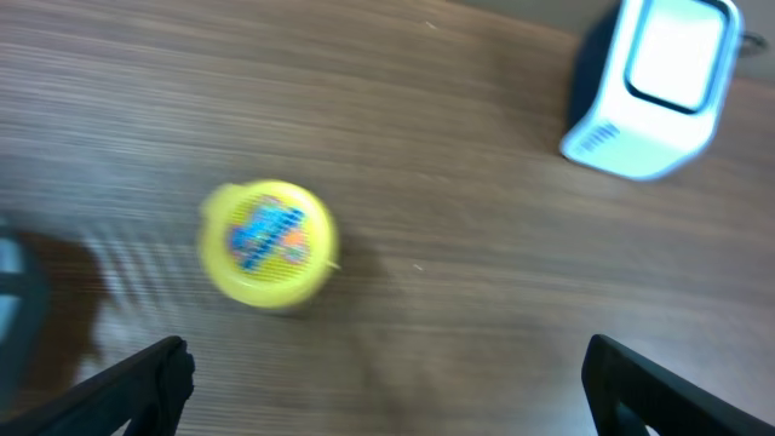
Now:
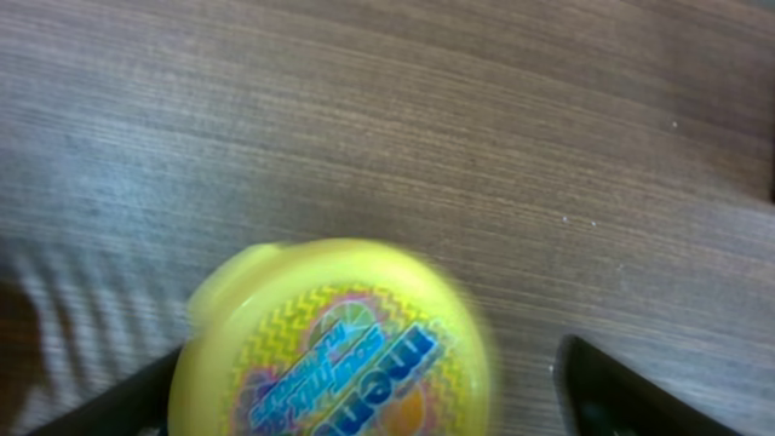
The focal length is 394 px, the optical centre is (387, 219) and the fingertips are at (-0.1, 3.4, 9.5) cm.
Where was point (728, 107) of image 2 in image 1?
[535, 98]
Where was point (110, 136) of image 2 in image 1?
[128, 148]
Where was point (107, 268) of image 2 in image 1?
[137, 229]
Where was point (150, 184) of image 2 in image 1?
[158, 177]
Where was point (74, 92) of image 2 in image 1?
[100, 122]
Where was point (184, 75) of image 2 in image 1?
[170, 106]
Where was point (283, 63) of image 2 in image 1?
[234, 93]
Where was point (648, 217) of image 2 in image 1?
[483, 173]
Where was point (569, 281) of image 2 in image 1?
[428, 216]
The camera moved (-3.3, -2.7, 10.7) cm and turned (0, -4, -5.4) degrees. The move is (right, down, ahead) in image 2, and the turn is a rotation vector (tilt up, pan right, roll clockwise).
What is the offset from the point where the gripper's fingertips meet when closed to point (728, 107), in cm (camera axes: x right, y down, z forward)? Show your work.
In image 1: (535, 98)
Lens distortion: small
Corrected for the turn = (535, 98) rotated by (0, 4, 5.4) degrees = (578, 111)
Parallax in x = 578 - 728 = -150 px
Pixels from centre = 578 - 387 = 191 px
Depth = (focal length * move right - pixels from centre * move ahead) / parallax = (394 * (-3.3) - 191 * 10.7) / (-150) = (-1300.2 - 2043.7) / (-150) = -3343.9 / (-150) = 22.3 cm
Right of the camera: about 19.5 cm
Down from the camera: about -6.4 cm
Offset = (right, down, depth) - fingertips = (19.5, -6.4, 22.3) - (-0.1, 3.4, 9.5) = (19.6, -9.8, 12.8) cm
Is that point where the fingertips would close? no
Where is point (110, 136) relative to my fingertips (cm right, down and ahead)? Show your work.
In image 1: (128, 148)
Lens distortion: small
Corrected for the turn = (128, 148) rotated by (0, 4, 5.4) degrees = (173, 129)
Parallax in x = 173 - 110 = 63 px
Pixels from centre = 173 - 387 = -214 px
Depth = (focal length * move right - pixels from centre * move ahead) / parallax = (394 * (-3.3) - (-214) * 10.7) / 63 = (-1300.2 - (-2289.8)) / 63 = 989.6 / 63 = 15.7 cm
Right of the camera: about -11.2 cm
Down from the camera: about -3.3 cm
Offset = (right, down, depth) - fingertips = (-11.2, -3.3, 15.7) - (-0.1, 3.4, 9.5) = (-11.1, -6.7, 6.2) cm
Is that point where the fingertips would close? no
